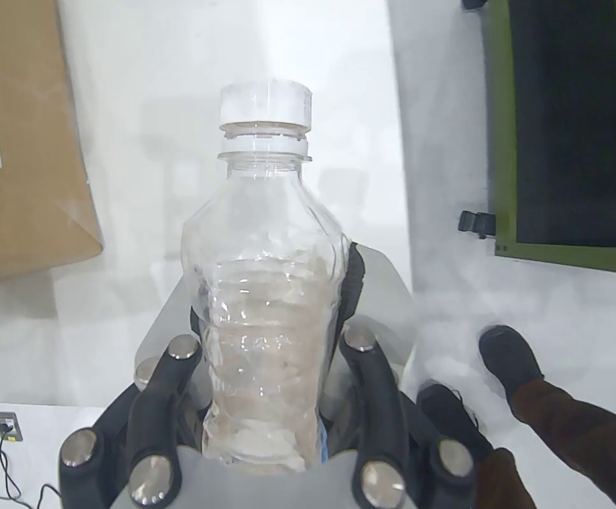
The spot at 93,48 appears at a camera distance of 0.216 meters.
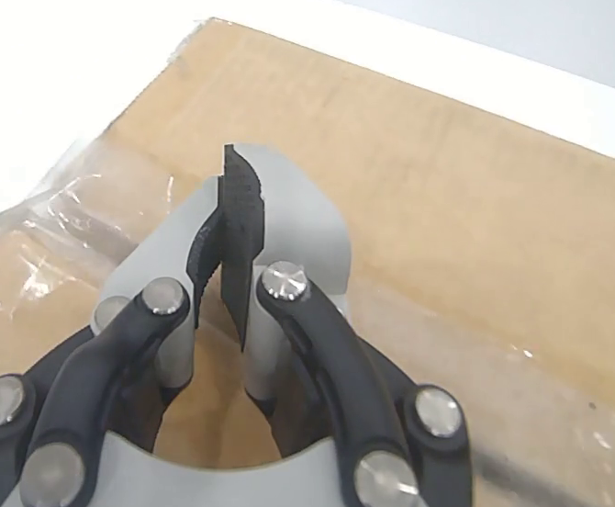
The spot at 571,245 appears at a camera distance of 0.160 meters.
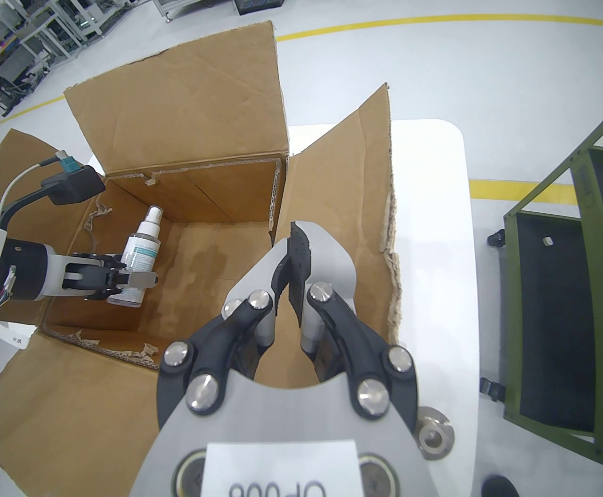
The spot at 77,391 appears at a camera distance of 0.198 meters.
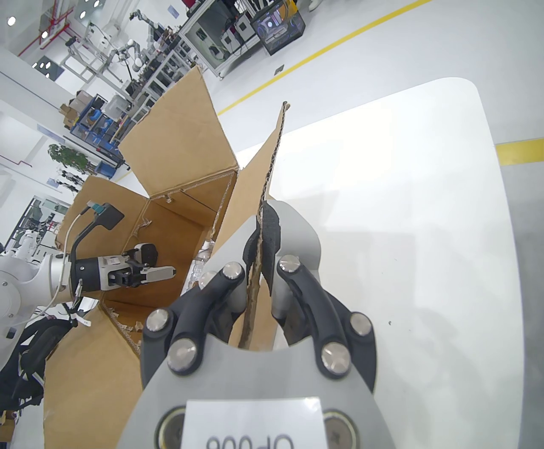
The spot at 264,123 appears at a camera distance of 1.831 meters.
